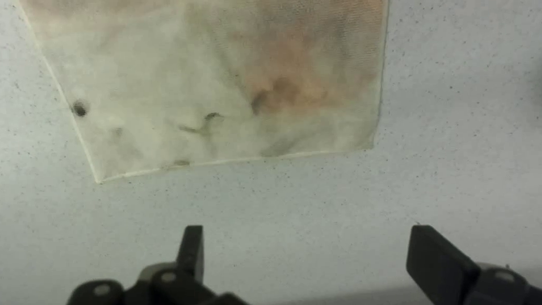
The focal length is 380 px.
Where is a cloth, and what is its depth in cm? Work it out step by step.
Position in the image: (206, 81)
Edge pixels: (62, 91), (380, 91)
Apparent span = 380 − 62 = 318 px
Physical span ≈ 29.4 cm
Distance from the camera = focal length × physical span ÷ apparent span = 380 × 29.4 ÷ 318 = 35.1 cm
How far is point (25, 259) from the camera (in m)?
0.507
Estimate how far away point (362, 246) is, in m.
0.504
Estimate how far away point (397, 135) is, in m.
0.392
